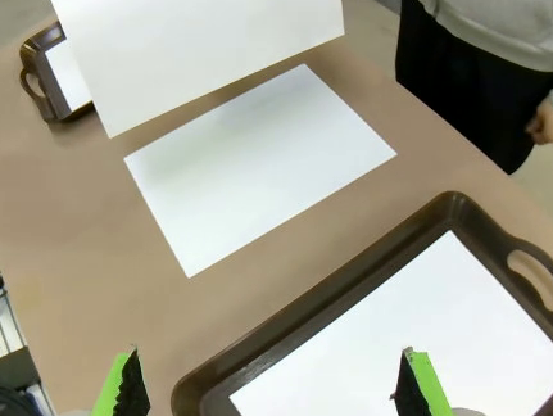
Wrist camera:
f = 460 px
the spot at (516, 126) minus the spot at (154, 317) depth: 27 cm
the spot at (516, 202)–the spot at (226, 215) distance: 35 cm
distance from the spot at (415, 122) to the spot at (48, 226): 51 cm
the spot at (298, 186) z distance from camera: 55 cm
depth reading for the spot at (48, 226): 56 cm
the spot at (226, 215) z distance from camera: 54 cm
